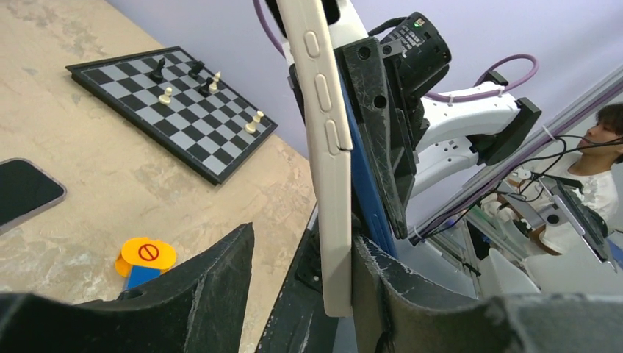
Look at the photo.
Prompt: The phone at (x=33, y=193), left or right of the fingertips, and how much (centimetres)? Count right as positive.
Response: -32.8

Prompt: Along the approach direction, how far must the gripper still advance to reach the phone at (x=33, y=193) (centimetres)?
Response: 15.5

